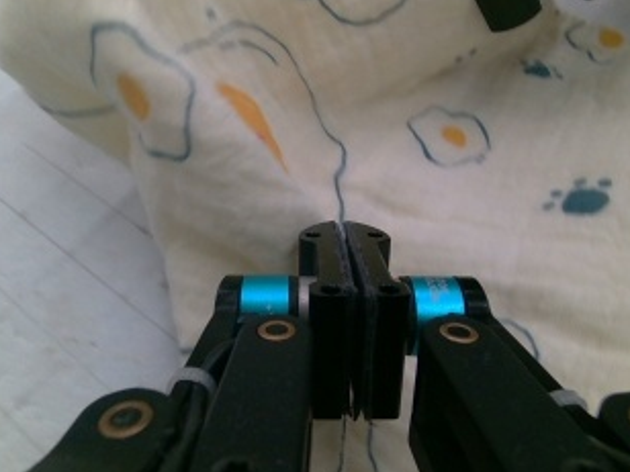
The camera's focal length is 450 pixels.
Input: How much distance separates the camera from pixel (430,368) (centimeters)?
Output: It's 6.8 centimeters away.
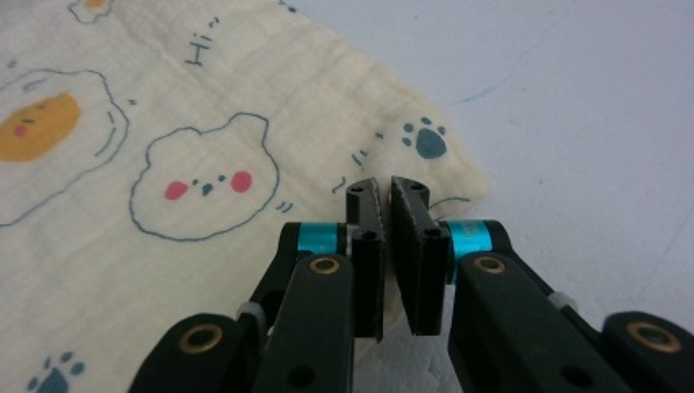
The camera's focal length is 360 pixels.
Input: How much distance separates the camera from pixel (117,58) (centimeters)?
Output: It's 16.2 centimeters away.
